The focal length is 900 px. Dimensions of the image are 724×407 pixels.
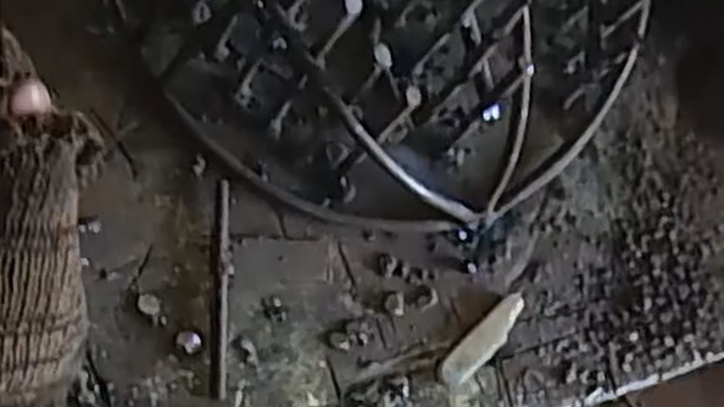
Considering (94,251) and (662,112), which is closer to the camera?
(94,251)

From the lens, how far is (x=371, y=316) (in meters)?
0.370

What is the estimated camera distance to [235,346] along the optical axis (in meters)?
0.349

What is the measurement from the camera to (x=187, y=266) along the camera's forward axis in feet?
1.147

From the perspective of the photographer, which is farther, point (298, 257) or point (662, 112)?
point (662, 112)

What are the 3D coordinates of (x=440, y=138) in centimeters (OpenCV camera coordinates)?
(3.2, -2.7, 39.1)

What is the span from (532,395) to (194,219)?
158 millimetres

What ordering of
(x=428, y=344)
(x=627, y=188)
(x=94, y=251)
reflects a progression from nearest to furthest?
(x=94, y=251) < (x=428, y=344) < (x=627, y=188)

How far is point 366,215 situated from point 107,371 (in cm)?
12.3

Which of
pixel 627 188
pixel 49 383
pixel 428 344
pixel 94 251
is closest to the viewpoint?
pixel 49 383

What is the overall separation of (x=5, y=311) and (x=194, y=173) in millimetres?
122

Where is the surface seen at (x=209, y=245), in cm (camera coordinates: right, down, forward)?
(-6.1, 1.7, 35.4)

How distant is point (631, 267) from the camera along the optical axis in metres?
0.409

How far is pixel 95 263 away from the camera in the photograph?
33.6cm

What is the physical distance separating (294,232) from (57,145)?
12.8cm

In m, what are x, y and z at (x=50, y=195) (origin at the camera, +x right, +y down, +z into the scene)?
(-0.093, -0.003, 0.258)

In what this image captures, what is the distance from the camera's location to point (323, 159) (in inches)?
14.72

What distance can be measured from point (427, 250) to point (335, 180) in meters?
0.048

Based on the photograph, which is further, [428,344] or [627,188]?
[627,188]

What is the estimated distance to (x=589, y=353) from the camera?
0.394m

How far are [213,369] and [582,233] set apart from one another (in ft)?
0.561

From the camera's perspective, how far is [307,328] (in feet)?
1.185

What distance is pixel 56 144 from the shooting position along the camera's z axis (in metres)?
0.258
